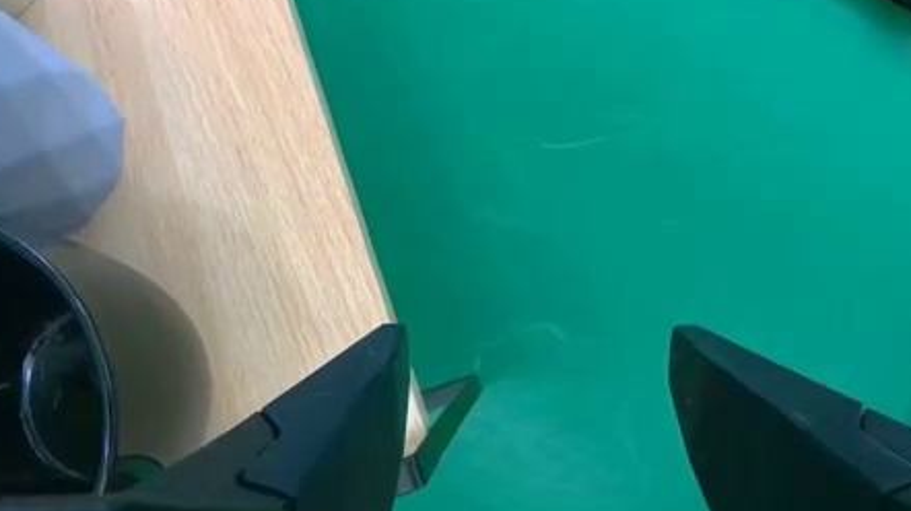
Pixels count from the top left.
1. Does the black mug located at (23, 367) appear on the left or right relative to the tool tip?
left
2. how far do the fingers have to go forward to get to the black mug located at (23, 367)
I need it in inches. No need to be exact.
4 in
